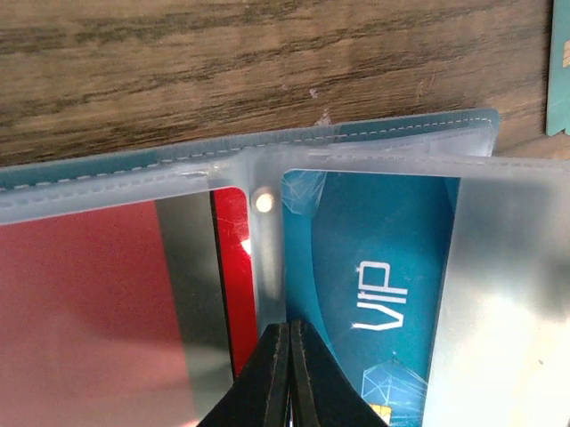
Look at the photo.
What's the camera depth reading for pixel [158, 349]?
[A] 3.5 centimetres [B] 7.3 centimetres
B
How far does pixel [549, 73] sit from pixel [215, 277]?
[A] 1.7 centimetres [B] 3.3 centimetres [C] 12.7 centimetres [D] 6.5 centimetres
C
Could you estimate how far pixel [306, 80] is from the camera?
[A] 4.7 centimetres [B] 8.1 centimetres
B
